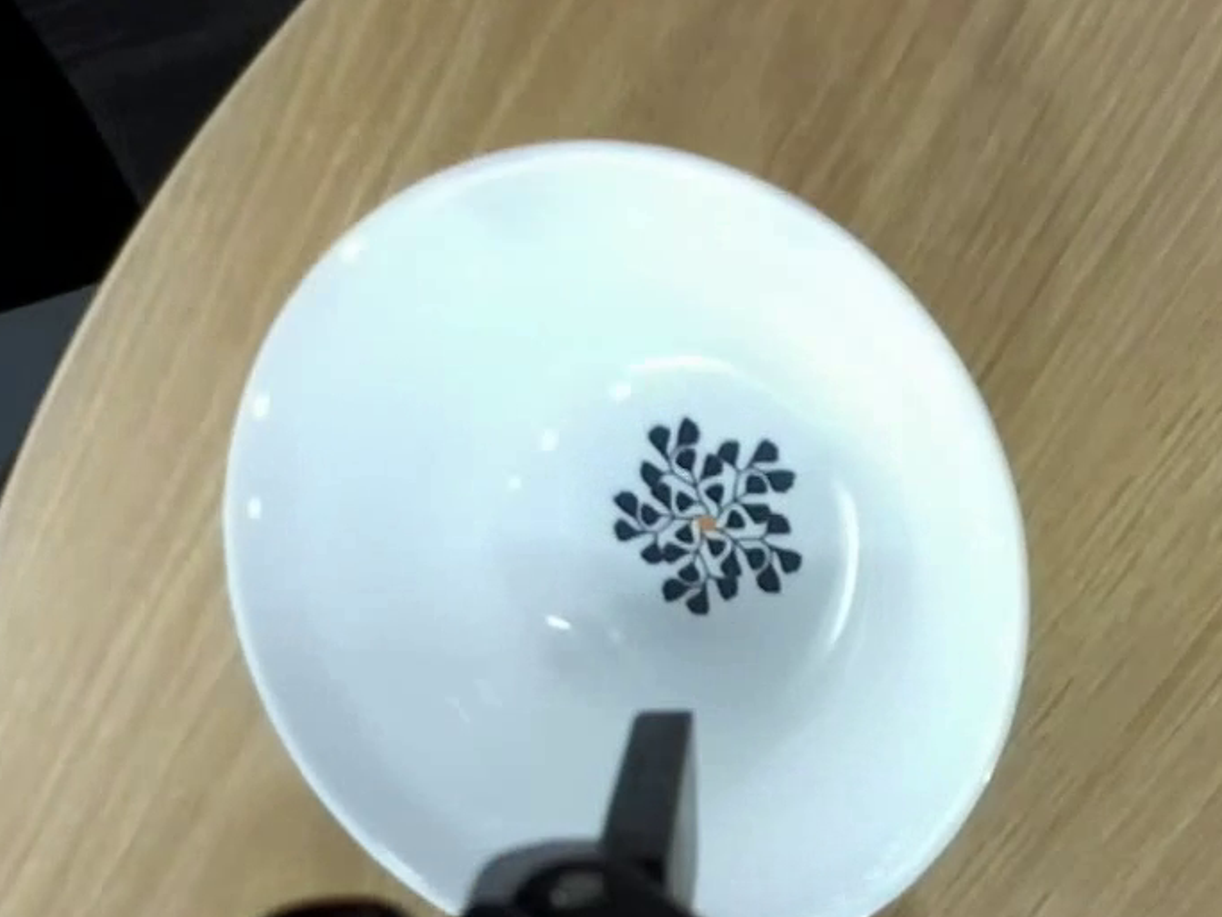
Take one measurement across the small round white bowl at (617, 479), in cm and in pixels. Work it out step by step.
True span ≈ 14.0 cm
Opposite edges: (226, 493), (1025, 580)
Apparent span = √((1025 - 226)² + (580 - 493)²) = 804 px
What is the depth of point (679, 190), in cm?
20.9
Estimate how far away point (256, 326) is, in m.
0.293
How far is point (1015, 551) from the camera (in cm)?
20.8
